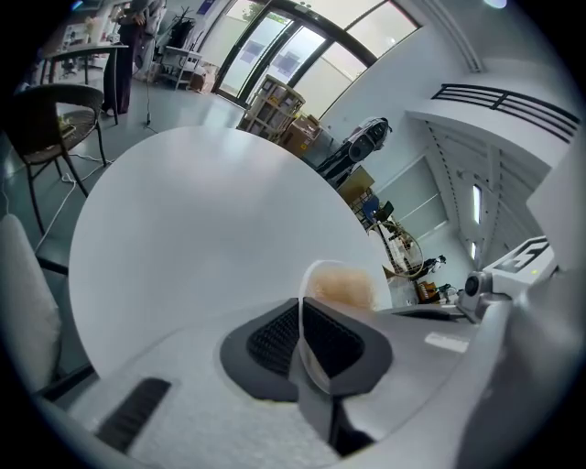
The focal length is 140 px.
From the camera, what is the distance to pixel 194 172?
0.429 feet

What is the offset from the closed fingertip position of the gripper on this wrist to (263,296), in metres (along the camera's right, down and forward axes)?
(-0.040, 0.006, 0.011)

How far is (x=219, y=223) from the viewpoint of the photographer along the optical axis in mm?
128

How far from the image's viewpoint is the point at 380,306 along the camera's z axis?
0.779 feet

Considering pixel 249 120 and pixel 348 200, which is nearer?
pixel 249 120

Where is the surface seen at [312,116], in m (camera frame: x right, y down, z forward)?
(0.311, -2.365, 2.349)

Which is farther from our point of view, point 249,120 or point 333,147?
point 333,147

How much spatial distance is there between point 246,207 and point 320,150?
10.517ft

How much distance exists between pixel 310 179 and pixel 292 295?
0.890ft

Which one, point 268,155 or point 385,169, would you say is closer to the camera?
point 268,155

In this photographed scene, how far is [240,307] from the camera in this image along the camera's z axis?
10.3 cm

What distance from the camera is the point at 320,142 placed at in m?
2.636

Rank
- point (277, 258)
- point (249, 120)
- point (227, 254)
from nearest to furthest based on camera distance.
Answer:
point (227, 254) < point (277, 258) < point (249, 120)

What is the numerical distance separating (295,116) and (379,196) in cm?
331.9

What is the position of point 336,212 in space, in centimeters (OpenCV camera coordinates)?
(9.1, -4.8, 31.6)

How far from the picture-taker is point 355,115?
2.426m

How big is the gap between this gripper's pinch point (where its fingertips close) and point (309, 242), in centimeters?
10.1

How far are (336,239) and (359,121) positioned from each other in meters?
3.627

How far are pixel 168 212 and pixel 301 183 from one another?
0.775 ft

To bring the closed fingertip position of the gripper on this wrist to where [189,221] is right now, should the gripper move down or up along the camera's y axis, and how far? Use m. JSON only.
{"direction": "up", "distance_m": 0.064}

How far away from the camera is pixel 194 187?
124 millimetres

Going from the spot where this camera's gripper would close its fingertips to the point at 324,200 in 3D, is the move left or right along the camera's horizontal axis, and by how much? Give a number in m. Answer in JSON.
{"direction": "right", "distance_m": 0.054}

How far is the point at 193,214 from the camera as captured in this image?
11.2cm

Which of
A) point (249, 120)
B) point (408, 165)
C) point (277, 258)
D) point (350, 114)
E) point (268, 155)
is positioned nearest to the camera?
point (277, 258)

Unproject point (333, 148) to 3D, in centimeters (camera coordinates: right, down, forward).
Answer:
(78.6, -181.4, 269.9)

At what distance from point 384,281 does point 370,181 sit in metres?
3.784

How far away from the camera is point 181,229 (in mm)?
99
